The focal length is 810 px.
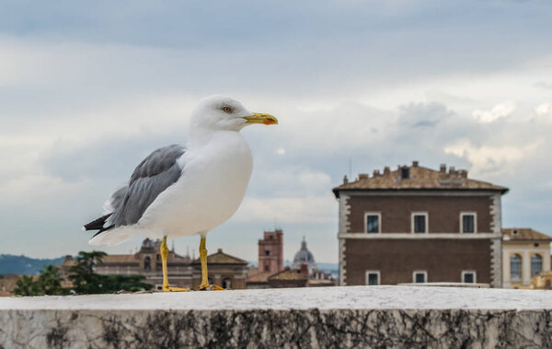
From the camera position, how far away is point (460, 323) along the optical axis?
2.99 m

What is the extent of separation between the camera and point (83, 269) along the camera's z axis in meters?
36.5

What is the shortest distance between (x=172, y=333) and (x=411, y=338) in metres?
0.88

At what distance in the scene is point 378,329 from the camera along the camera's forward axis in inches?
117

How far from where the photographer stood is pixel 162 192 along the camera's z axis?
4586 millimetres

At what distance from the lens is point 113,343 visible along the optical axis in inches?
118

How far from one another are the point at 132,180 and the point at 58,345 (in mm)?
2111

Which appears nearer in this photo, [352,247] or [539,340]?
[539,340]

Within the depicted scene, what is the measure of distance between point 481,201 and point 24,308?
3419 centimetres

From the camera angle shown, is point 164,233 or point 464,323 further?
point 164,233

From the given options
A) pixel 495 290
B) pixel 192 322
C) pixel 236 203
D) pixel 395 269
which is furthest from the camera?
pixel 395 269

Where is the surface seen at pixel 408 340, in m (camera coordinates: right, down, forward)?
(0.49, 0.61, 2.96)

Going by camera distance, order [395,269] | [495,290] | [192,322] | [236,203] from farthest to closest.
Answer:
[395,269] > [236,203] > [495,290] > [192,322]

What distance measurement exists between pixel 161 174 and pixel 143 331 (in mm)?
1818

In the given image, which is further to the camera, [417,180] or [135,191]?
[417,180]

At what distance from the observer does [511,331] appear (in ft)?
9.89

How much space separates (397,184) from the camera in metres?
36.1

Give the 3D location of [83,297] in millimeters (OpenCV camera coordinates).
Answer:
(-831, 531, 3475)

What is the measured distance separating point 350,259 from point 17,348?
32.3 meters

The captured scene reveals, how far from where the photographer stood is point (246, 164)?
4508mm

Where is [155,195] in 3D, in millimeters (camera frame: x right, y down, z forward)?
(-703, 123, 4684)

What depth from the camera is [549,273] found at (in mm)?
59906

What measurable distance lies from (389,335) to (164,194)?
1971 millimetres
